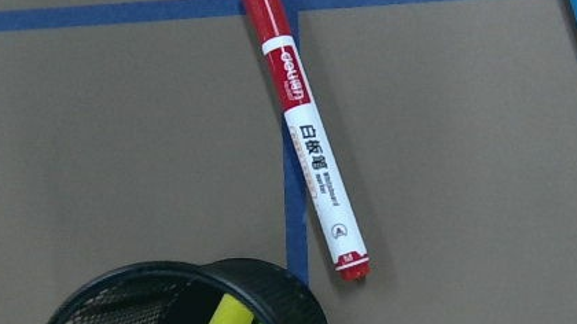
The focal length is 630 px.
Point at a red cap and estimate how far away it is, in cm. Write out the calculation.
Location: (265, 11)
Opposite edges: (247, 13), (280, 1)
Size in pixels = √((280 - 247)² + (13 - 1)²) = 35 px
True size ≈ 1.6 cm
Distance from the camera = focal length × true size / size in pixels = 630 × 1.6 / 35 = 28.8 cm
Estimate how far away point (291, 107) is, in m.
0.273
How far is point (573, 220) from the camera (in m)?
0.280
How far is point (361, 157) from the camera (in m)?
0.287
